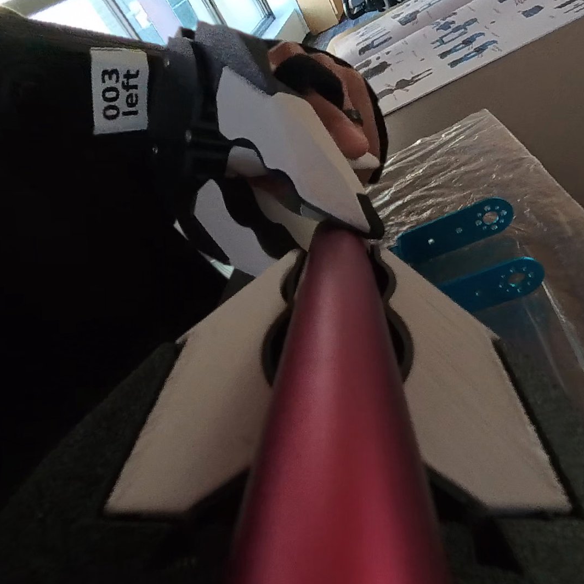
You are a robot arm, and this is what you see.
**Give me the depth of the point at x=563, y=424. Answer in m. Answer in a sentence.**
Measured from the camera, the point at x=563, y=424 is 0.070 m away.

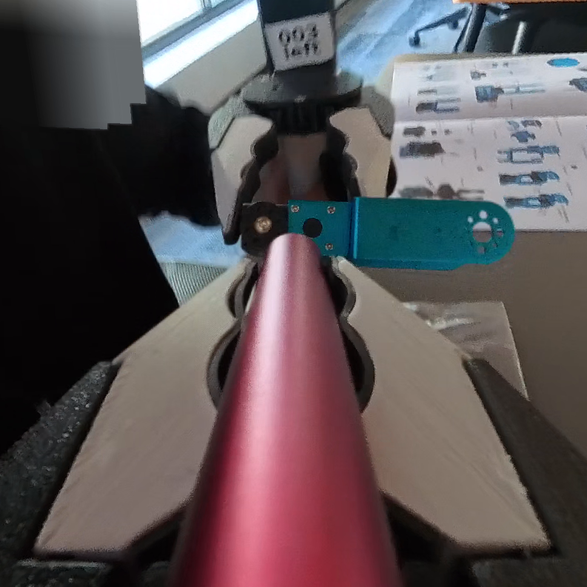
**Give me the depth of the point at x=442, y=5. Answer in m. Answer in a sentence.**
Measured from the camera, the point at x=442, y=5 is 3.727 m away.

